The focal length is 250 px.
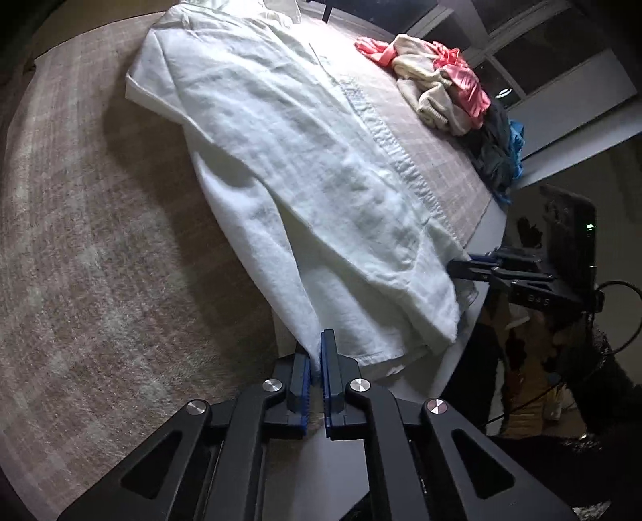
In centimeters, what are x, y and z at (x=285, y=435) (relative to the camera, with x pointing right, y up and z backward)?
(-1.0, -5.4, -6.6)

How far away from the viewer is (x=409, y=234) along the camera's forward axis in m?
0.20

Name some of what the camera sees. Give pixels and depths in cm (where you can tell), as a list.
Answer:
- beige checked blanket (100, 260)
- white shirt (301, 168): 15.4 cm

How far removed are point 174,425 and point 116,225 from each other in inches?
4.34

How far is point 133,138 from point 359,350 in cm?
20.8

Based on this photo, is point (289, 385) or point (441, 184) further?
point (441, 184)

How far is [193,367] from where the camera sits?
10.9cm

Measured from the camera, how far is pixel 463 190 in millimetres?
325

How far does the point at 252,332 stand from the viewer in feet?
0.43

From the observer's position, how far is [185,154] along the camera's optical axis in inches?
5.14

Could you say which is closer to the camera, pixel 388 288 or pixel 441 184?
pixel 388 288

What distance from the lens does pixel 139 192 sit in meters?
0.11

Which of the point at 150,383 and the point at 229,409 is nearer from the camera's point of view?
the point at 229,409

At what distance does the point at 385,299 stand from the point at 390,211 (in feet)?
0.24

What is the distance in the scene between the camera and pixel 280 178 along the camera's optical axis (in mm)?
140

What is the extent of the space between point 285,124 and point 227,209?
3.45 inches

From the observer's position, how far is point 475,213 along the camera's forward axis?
327 mm

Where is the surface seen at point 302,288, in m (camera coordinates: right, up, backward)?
(-0.008, -0.010, -0.124)
